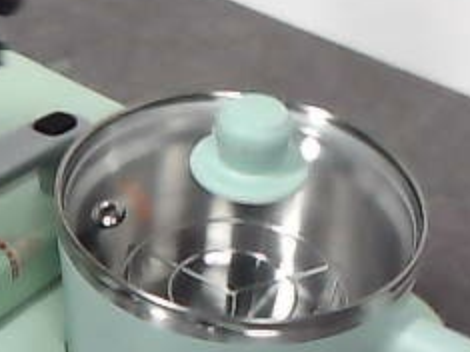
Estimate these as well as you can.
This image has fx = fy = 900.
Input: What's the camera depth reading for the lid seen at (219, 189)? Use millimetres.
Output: 355
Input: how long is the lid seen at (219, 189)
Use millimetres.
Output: 151
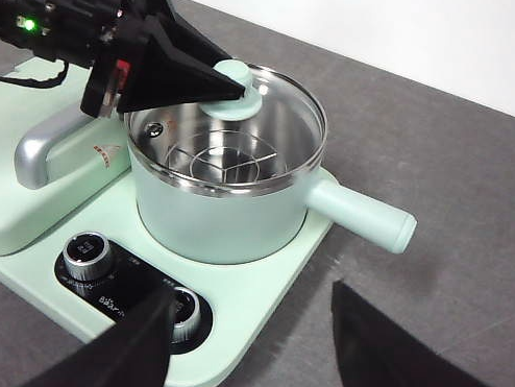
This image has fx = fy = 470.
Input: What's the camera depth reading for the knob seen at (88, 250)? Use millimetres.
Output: 348
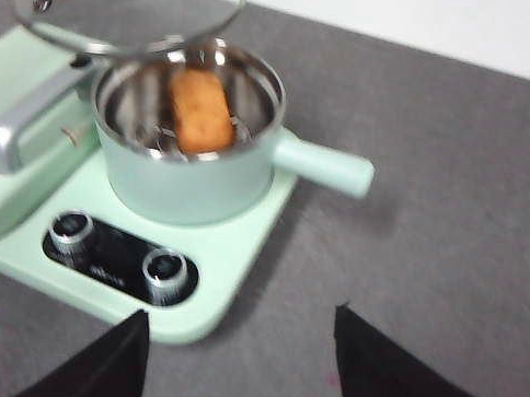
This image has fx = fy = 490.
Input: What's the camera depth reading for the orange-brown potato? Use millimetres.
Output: 392
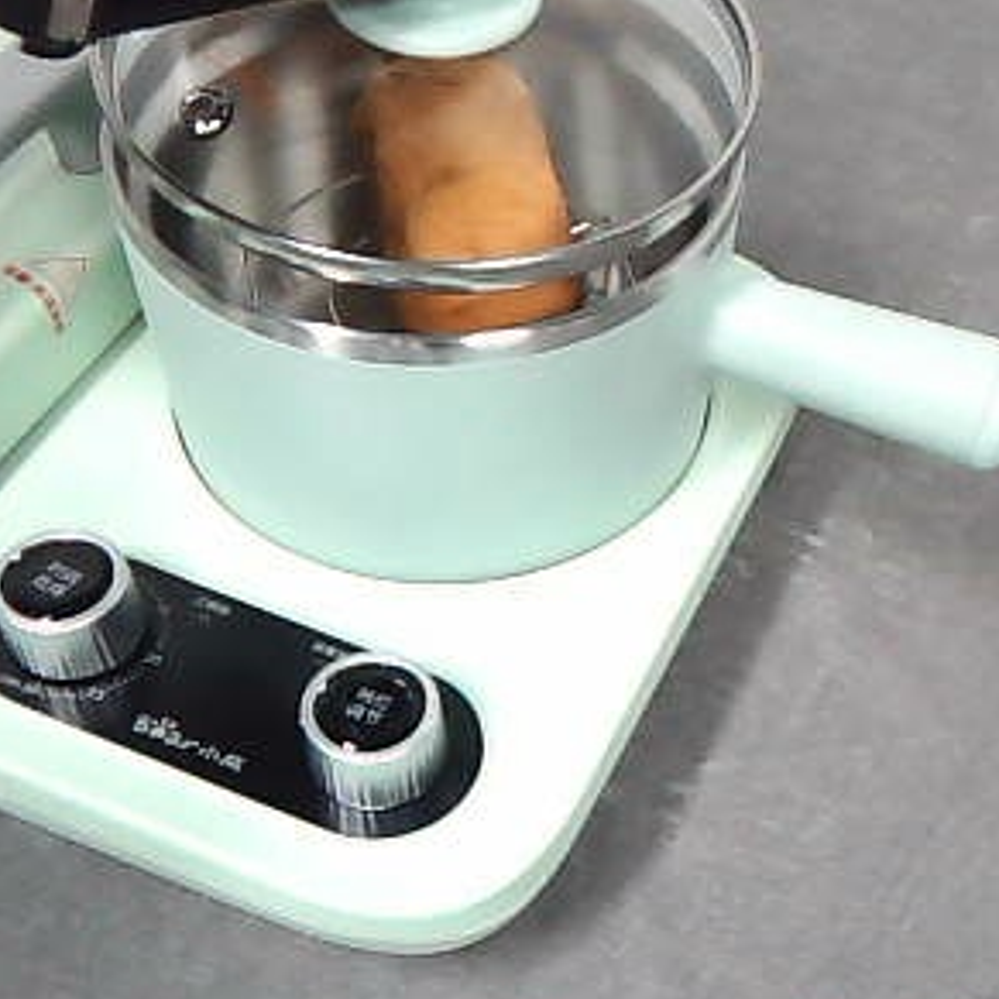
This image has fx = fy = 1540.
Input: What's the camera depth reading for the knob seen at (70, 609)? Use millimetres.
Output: 370
